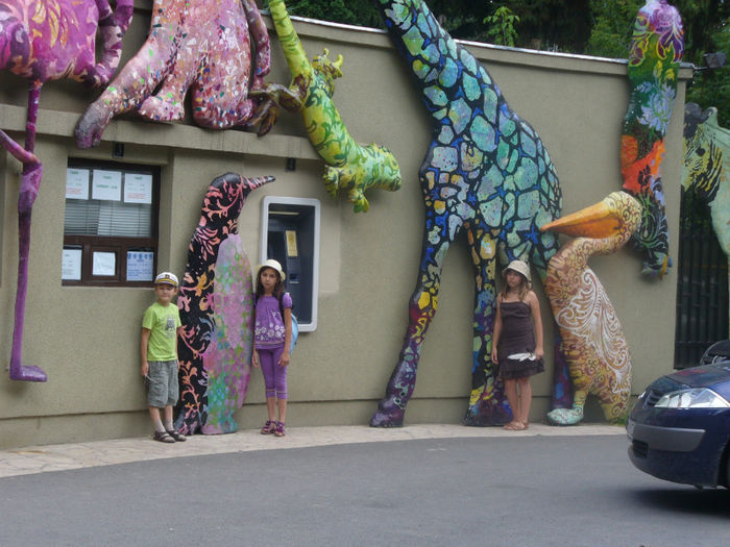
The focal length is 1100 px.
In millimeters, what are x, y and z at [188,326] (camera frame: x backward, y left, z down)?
(-9633, 1541, 464)

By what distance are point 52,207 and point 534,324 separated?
16.6ft

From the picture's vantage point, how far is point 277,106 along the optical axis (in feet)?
33.4

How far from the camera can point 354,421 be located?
35.8ft

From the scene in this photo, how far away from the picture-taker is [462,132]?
11203 mm

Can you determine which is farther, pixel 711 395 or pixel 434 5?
pixel 434 5

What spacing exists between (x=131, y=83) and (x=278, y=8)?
1.73 m

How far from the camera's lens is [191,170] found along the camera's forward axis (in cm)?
980

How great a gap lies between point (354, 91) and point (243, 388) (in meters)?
3.12

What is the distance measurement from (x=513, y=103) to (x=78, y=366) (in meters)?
5.44

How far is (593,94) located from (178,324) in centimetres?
566

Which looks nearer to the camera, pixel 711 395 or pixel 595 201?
pixel 711 395

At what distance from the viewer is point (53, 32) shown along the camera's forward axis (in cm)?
859

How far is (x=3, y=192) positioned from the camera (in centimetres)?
878

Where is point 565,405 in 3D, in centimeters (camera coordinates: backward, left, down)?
(-1197, -217, 143)

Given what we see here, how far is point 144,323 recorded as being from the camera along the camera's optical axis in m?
9.30

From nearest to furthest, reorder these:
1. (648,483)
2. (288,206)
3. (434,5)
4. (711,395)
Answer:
(711,395) → (648,483) → (288,206) → (434,5)

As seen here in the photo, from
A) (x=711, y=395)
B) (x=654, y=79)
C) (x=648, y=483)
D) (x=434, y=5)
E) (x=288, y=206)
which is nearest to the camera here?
(x=711, y=395)

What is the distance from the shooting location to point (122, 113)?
30.1 ft

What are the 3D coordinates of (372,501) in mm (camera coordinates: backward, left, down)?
(-7293, -52, 1508)

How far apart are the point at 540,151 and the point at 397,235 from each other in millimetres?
1865

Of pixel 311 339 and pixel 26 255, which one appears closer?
pixel 26 255

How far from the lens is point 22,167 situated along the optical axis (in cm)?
877
